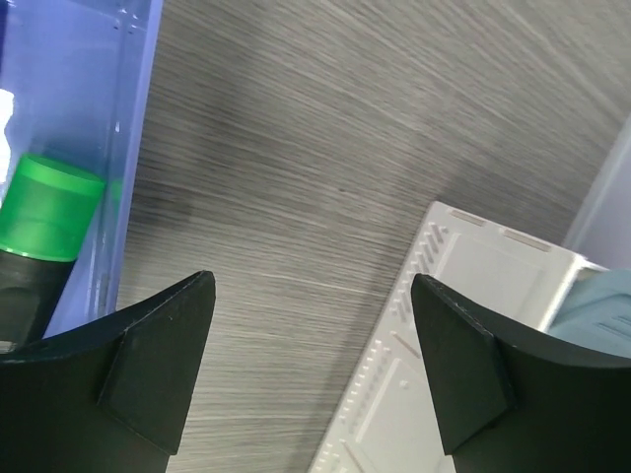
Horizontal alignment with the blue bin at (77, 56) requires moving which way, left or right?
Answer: left
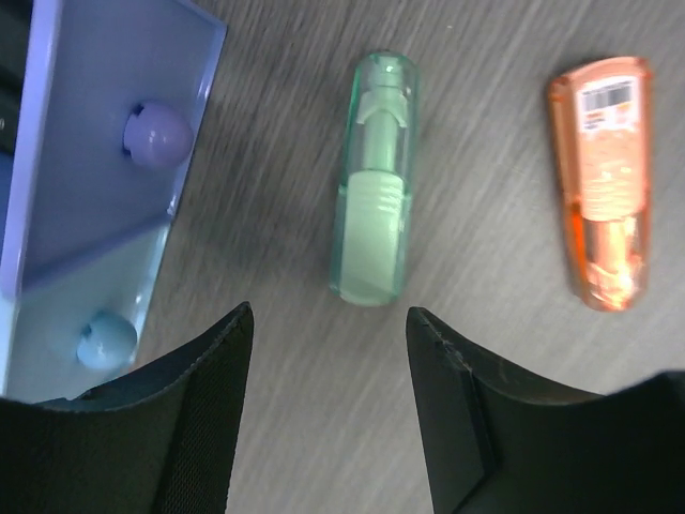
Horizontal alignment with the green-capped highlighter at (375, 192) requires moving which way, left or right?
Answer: right
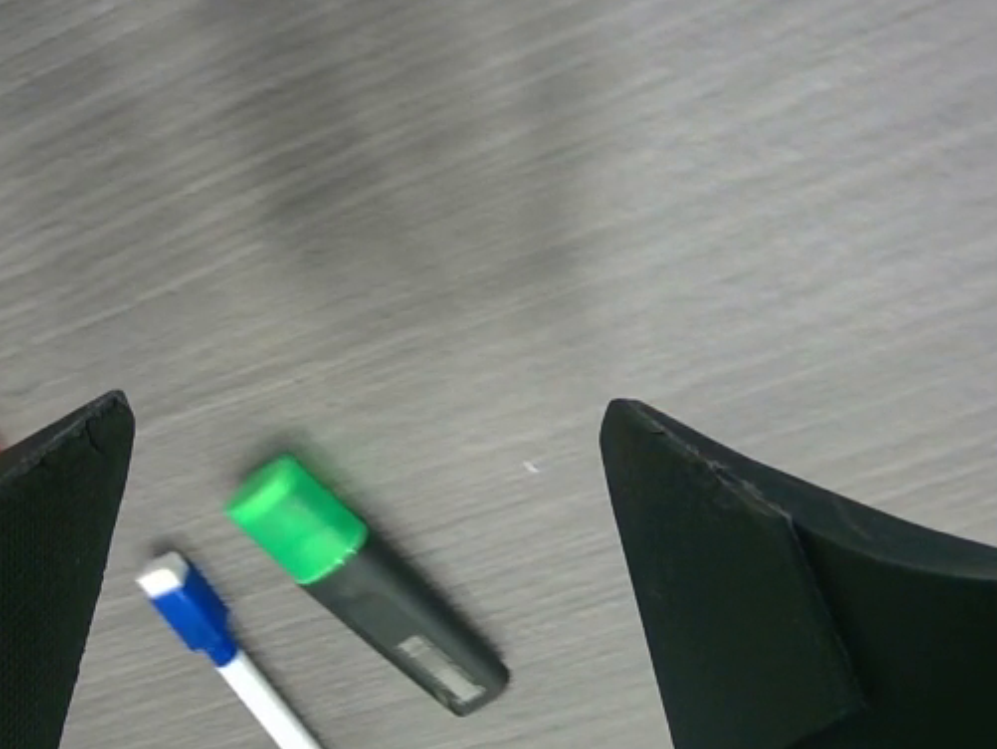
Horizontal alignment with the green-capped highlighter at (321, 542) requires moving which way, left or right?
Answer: left
